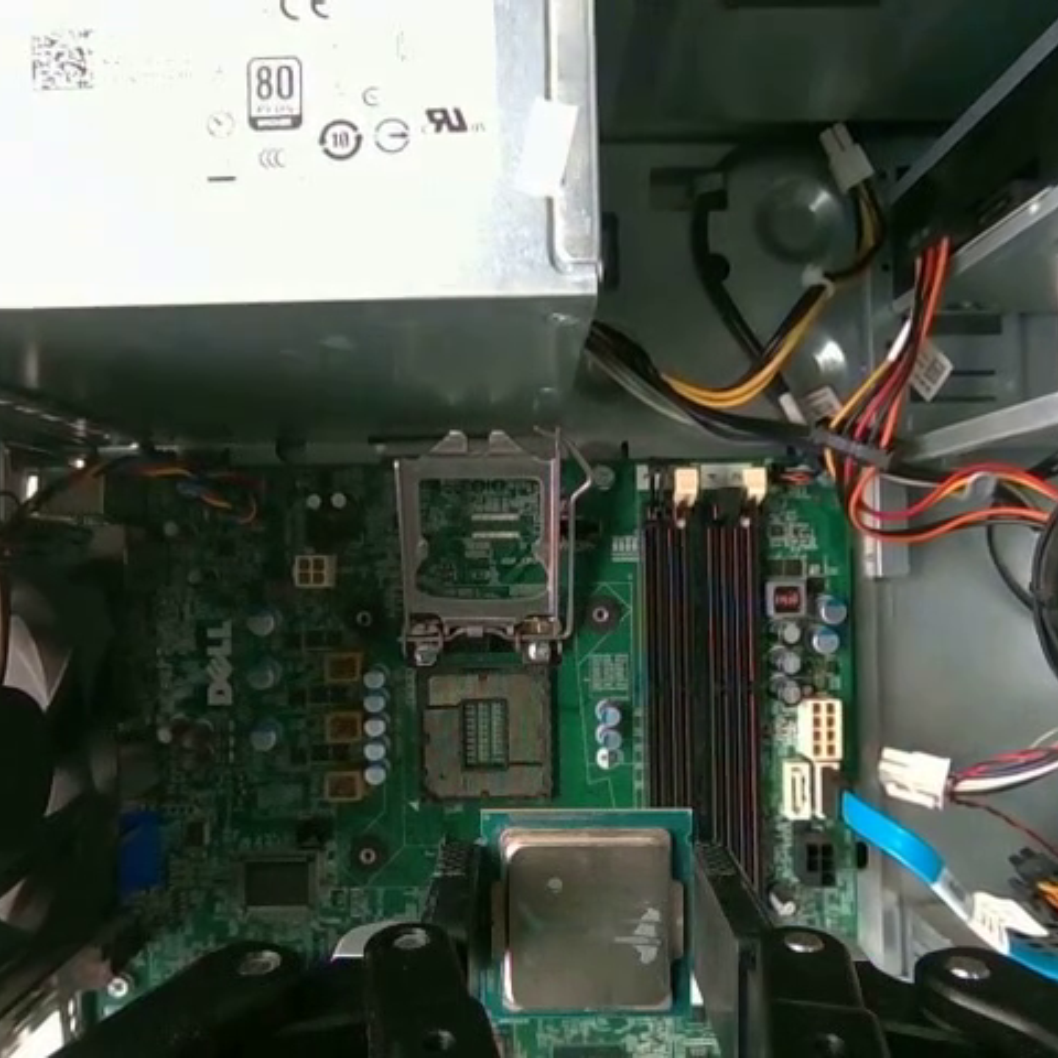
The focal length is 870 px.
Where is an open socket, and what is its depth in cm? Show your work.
Location: (483, 732)
Edge pixels: (422, 730), (552, 730)
Apparent size = 552 - 422 = 130 px
Actual size: about 4.1 cm
Depth = focal length * actual size / apparent size = 870 * 4.1 / 130 = 27.4 cm
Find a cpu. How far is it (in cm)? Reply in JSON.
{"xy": [583, 924], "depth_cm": 15.3}
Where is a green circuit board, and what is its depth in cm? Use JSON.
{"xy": [263, 728], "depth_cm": 26.9}
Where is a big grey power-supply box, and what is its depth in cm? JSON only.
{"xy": [197, 155], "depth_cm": 13.8}
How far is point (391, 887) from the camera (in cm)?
27.4
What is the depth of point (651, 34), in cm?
23.0
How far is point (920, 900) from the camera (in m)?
0.278
